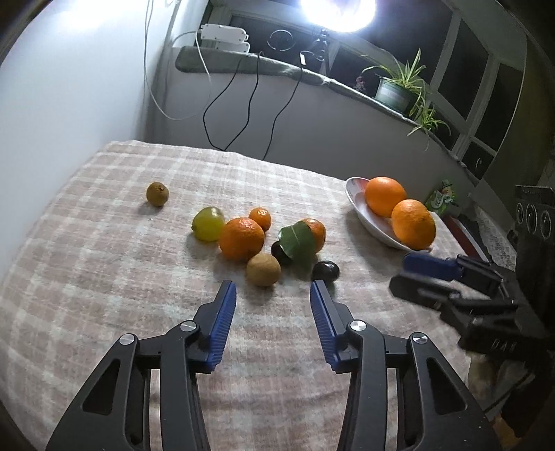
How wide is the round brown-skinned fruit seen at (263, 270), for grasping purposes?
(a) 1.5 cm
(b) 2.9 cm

b

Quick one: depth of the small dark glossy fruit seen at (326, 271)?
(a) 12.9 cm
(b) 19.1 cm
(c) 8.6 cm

b

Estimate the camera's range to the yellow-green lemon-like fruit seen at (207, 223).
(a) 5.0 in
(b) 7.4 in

b

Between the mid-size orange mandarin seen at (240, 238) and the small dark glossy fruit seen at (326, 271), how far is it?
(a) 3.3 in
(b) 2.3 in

a

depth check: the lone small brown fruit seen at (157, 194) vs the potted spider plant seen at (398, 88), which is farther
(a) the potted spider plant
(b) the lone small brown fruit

a

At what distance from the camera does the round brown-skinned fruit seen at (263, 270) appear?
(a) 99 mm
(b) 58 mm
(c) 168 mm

c

